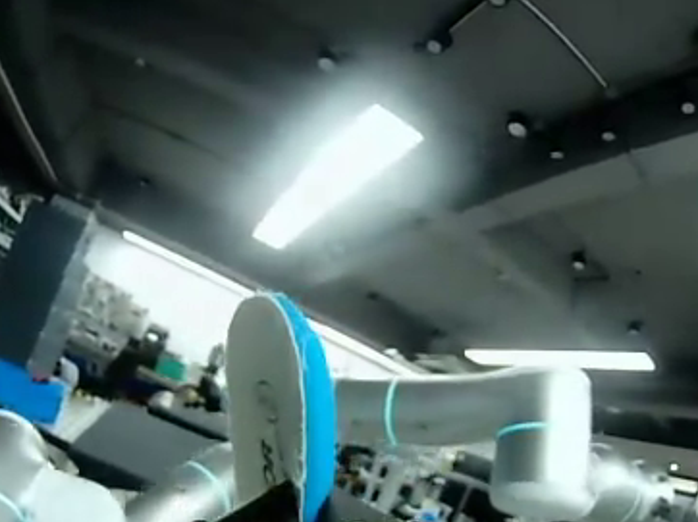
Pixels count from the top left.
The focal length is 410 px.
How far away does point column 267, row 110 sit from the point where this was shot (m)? 2.69 m
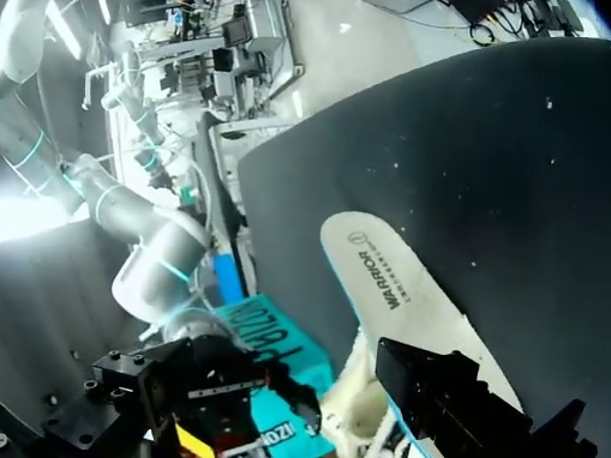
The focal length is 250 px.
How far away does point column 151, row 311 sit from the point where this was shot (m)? 0.30 m
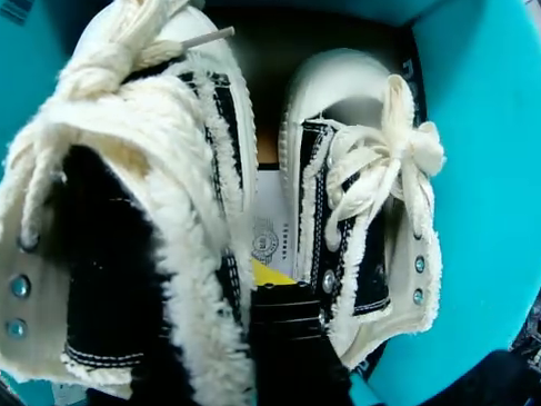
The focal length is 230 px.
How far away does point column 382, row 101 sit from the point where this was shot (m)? 0.12 m
